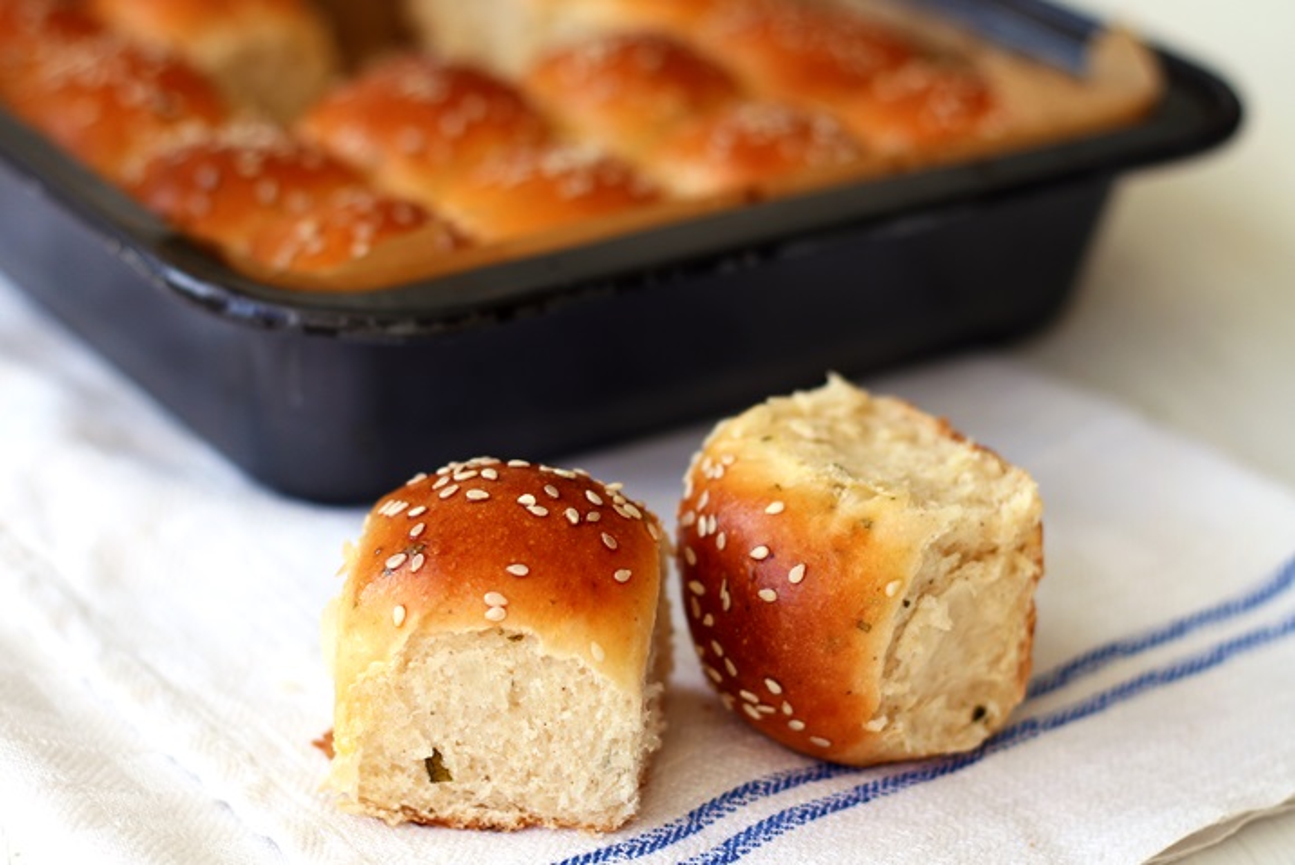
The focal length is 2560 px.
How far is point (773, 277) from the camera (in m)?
0.485
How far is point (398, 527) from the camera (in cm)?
38.5
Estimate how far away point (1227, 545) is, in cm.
47.7
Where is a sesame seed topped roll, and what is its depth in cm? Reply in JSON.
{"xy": [860, 578], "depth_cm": 38.3}
